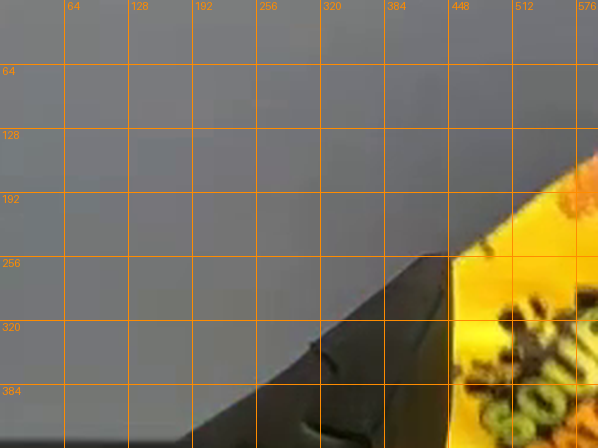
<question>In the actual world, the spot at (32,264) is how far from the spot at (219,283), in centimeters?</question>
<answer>~4.3 centimetres</answer>
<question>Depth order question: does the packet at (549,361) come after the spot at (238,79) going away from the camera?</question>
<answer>no</answer>
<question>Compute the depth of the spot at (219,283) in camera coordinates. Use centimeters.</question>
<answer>~16.9 centimetres</answer>
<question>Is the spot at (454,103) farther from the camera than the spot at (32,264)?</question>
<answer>no</answer>
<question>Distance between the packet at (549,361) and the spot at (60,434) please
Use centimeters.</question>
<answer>~11.3 centimetres</answer>
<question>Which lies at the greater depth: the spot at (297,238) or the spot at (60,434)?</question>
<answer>the spot at (60,434)</answer>
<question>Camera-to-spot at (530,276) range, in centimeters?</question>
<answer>~13.2 centimetres</answer>
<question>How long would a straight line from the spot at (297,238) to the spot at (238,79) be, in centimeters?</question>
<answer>~3.4 centimetres</answer>
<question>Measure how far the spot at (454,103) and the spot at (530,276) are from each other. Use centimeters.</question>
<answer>~3.5 centimetres</answer>
